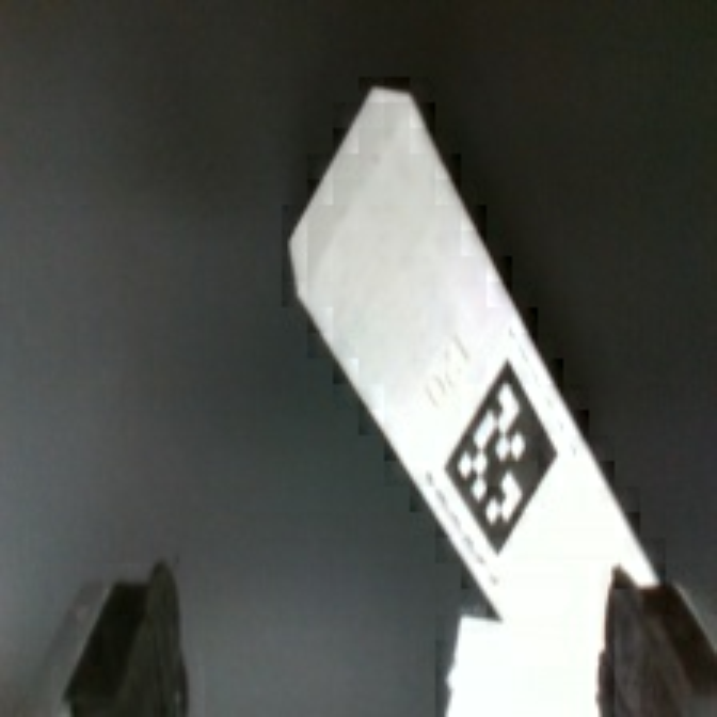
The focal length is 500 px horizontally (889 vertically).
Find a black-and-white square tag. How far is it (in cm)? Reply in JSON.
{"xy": [504, 452], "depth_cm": 11.5}
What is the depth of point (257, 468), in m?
0.136
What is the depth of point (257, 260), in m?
0.127
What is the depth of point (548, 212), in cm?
14.1
